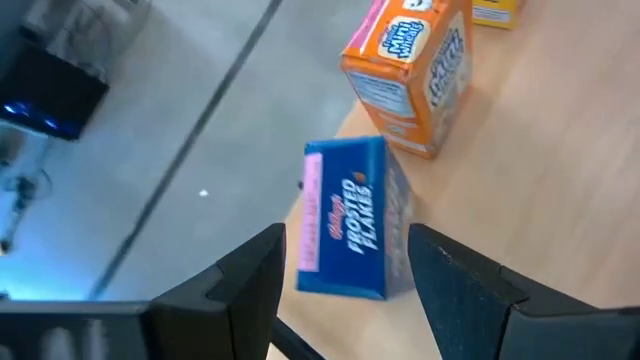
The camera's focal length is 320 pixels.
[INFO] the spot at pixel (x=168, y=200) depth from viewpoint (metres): 1.76
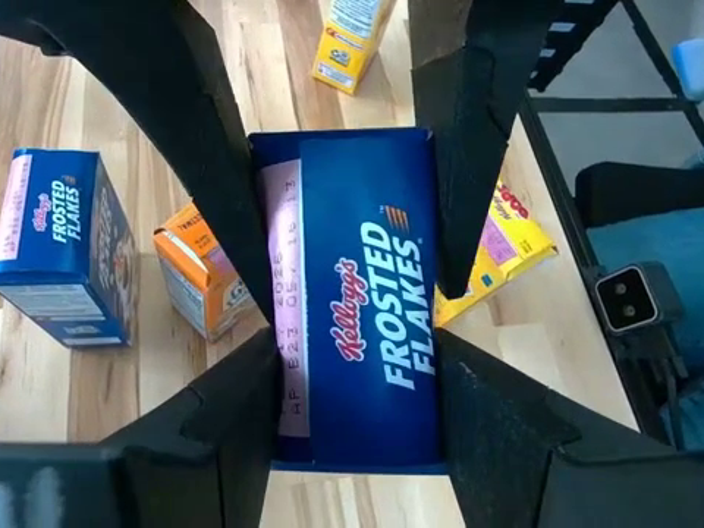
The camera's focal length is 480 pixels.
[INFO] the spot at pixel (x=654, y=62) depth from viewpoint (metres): 1.99
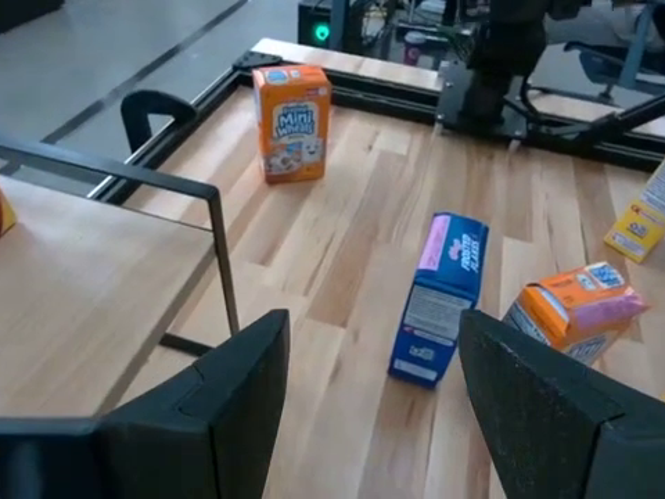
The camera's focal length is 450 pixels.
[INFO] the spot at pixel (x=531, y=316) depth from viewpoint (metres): 0.29
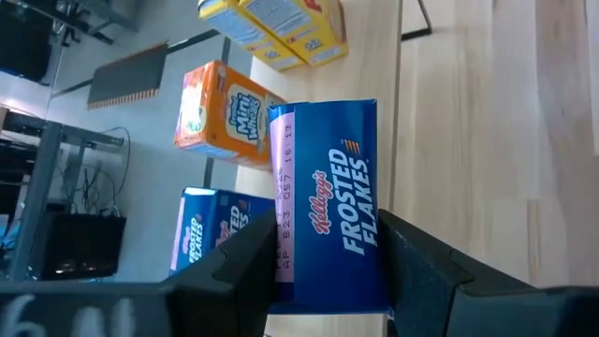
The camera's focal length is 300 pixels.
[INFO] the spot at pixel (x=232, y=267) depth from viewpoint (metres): 0.06
